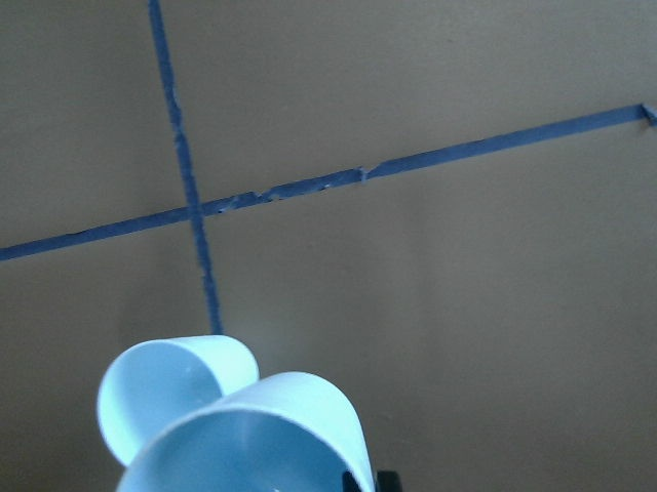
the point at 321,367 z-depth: 32.8 centimeters
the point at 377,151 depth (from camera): 32.5 centimeters
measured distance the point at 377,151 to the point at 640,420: 23.9 centimeters
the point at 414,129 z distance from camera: 32.1 centimeters
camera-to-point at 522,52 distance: 31.1 centimeters
